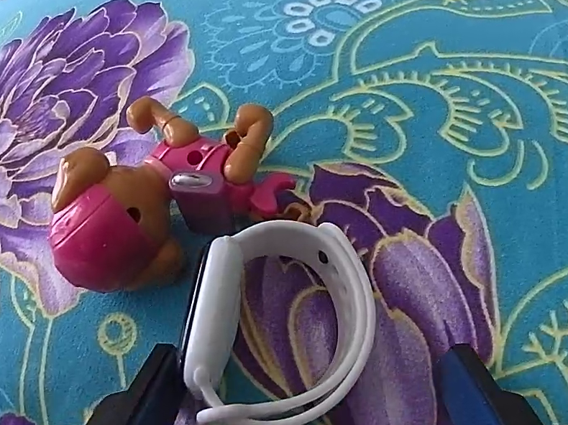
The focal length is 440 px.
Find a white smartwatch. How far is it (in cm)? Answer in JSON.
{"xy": [321, 246], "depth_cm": 12.4}
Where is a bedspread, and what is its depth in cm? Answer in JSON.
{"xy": [464, 94], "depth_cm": 15.9}
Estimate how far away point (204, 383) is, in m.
0.099
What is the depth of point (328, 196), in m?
0.146
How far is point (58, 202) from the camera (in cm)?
11.2
